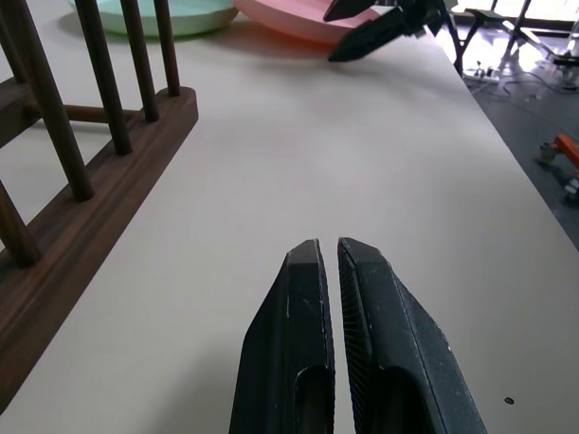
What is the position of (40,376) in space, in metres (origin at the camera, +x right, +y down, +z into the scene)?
(-0.086, 0.055, 0.127)

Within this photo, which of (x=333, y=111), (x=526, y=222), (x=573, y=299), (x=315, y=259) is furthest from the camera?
(x=333, y=111)

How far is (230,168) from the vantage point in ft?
0.754

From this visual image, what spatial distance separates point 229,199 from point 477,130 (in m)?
0.207

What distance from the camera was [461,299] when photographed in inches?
6.35

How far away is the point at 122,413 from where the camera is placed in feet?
0.390

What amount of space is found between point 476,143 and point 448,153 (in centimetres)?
3.2

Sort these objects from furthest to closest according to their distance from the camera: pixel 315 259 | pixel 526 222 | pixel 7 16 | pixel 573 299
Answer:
pixel 526 222, pixel 573 299, pixel 7 16, pixel 315 259

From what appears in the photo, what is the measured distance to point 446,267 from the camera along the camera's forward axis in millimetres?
176

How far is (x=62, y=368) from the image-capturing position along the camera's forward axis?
130 mm

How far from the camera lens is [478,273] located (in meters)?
0.174

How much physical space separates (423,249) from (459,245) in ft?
0.067

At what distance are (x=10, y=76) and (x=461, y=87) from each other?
404mm

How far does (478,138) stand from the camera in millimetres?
279

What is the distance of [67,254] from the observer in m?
0.145

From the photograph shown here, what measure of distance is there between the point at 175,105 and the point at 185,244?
10.9 cm

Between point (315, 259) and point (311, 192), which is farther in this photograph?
point (311, 192)

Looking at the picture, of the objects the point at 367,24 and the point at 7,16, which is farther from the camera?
the point at 367,24

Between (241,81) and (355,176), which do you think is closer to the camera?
(355,176)

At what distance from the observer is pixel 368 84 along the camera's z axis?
1.134 feet

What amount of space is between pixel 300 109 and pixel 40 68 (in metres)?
0.196

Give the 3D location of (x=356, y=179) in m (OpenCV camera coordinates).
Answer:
(0.041, -0.023, 0.227)

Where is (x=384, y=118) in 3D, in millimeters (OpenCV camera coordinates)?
(75, -78, 294)
